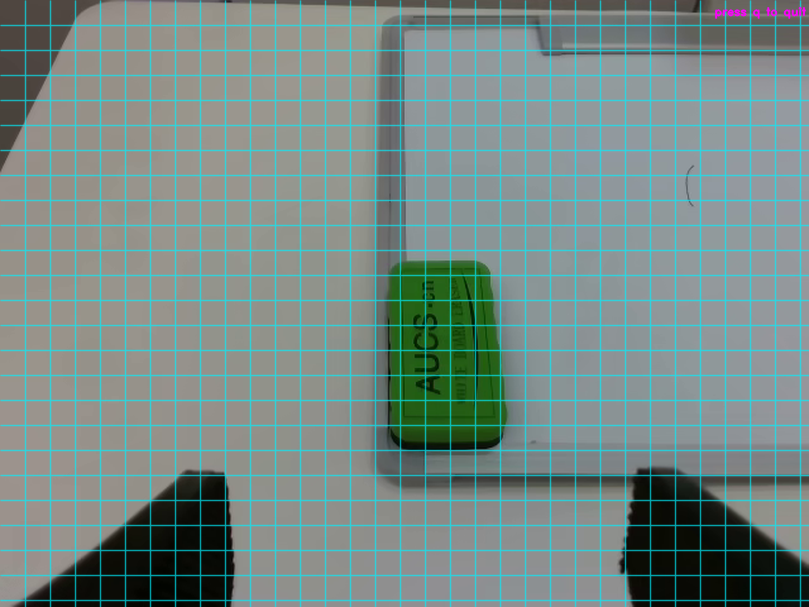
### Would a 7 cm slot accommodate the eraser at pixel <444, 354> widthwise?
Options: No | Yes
Yes

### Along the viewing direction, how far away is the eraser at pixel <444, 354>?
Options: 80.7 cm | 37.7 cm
37.7 cm

